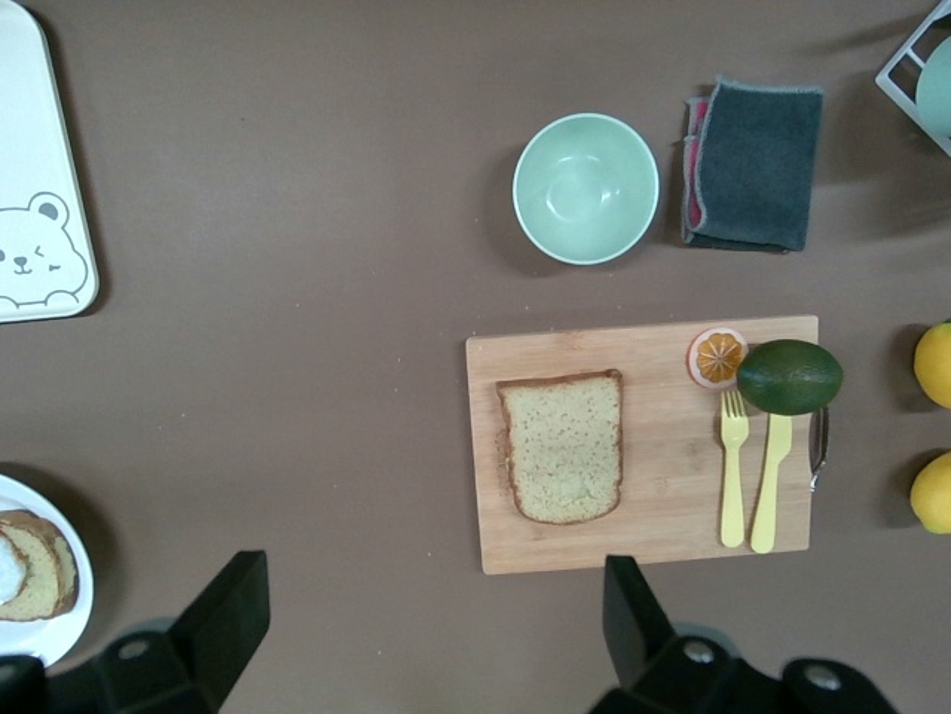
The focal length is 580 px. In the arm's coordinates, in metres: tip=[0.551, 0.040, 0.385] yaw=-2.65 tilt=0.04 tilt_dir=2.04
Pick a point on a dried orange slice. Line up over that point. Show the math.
Dried orange slice: at (718, 350)
Spot straight below the gripper: (464, 360)
Gap right in the picture: about 0.234 m
Gap up in the picture: about 0.010 m
Picture right, in the arm's axes = (cos(yaw), sin(yaw)) = (cos(-2.65), sin(-2.65)) = (-0.882, -0.472)
Picture up, in the arm's axes = (-sin(yaw), cos(yaw)) = (0.472, -0.882)
Move = gap right * picture right + gap up * picture up = 0.234 * (-0.882, -0.472) + 0.010 * (0.472, -0.882) = (-0.202, -0.119) m
New position = tip + move = (0.551, 0.040) + (-0.202, -0.119) = (0.349, -0.079) m
Distance to move = sqrt((-0.202)^2 + (-0.119)^2) = 0.234 m
Lined up already (within 0.02 m)? 0.234 >= 0.02, so no
